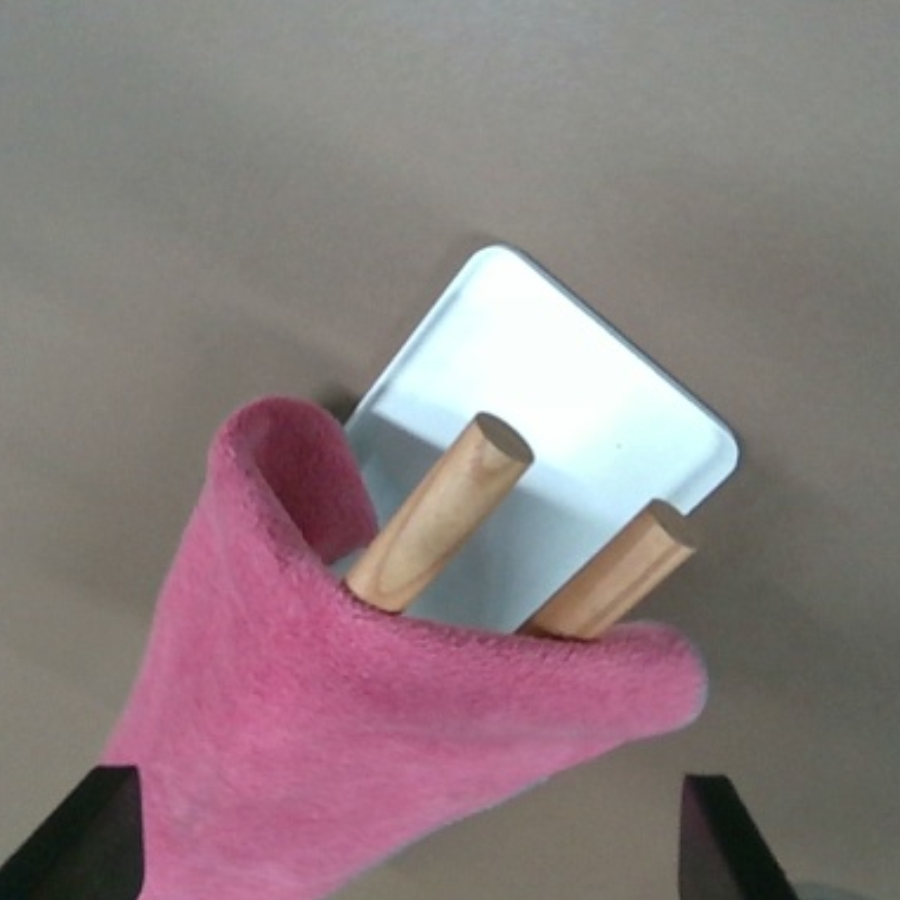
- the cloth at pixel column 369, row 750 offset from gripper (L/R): left 0.5 in
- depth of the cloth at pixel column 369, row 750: 8.5 in
